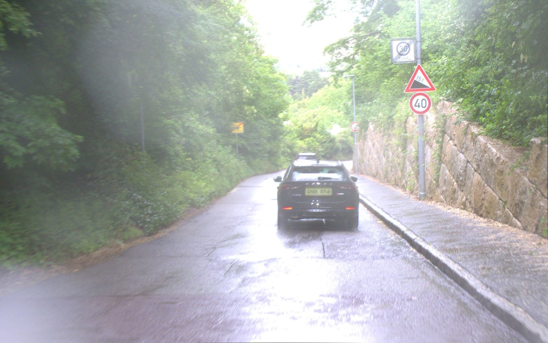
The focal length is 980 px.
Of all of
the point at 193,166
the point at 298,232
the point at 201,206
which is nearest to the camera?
the point at 298,232

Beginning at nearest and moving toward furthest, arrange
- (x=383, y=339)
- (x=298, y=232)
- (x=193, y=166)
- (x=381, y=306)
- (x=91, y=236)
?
1. (x=383, y=339)
2. (x=381, y=306)
3. (x=91, y=236)
4. (x=298, y=232)
5. (x=193, y=166)

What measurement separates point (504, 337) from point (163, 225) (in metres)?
11.9

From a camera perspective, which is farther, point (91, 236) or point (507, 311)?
point (91, 236)

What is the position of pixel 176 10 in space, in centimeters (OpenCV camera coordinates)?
(-157, -258, 1609)

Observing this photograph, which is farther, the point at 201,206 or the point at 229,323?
the point at 201,206

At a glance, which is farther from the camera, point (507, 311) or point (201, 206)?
point (201, 206)

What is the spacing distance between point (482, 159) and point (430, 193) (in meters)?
6.26

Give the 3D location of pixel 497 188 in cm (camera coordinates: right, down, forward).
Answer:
(422, 38, 1835)

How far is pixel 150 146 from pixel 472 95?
25.8 ft

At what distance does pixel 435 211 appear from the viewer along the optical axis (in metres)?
21.5

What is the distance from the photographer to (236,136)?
2036 inches

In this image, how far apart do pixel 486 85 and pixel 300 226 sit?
20.7 feet

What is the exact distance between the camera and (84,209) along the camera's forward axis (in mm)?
15697

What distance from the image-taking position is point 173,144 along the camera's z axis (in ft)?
93.6

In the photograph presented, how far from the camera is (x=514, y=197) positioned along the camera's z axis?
17.0m

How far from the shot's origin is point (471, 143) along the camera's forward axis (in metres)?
21.8

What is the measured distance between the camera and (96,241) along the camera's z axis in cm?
1584

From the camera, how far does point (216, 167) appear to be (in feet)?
113

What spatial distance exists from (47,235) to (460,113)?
10.9 m

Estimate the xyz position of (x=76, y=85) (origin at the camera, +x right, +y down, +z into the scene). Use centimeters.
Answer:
(-384, -162, 1916)

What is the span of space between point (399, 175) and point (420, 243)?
2291 centimetres

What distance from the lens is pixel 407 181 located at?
35.3m
